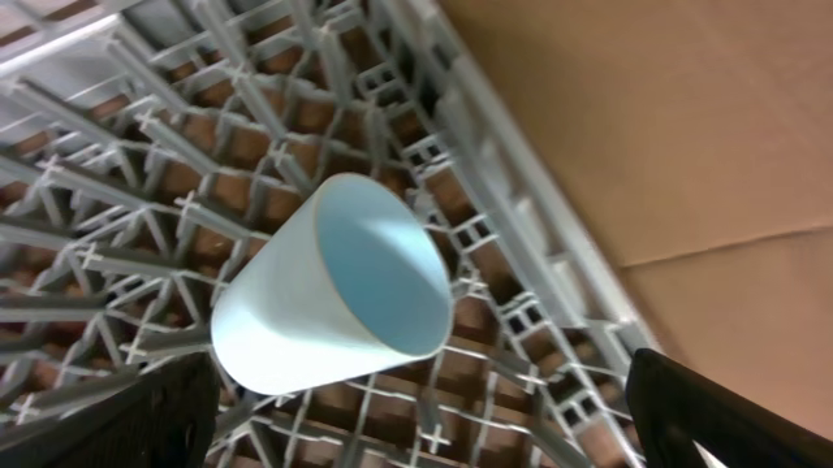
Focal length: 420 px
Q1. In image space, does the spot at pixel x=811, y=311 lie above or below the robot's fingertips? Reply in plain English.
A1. The spot at pixel x=811, y=311 appears above the robot's fingertips in the photo.

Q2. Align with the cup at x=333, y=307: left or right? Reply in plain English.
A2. Relative to my fingers, the cup at x=333, y=307 is on my left.

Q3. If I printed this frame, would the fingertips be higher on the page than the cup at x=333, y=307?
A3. No.

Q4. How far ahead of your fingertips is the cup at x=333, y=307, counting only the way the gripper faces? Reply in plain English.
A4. Only counting the approach direction, the cup at x=333, y=307 is forward of the fingertip plane by 3.8 cm.

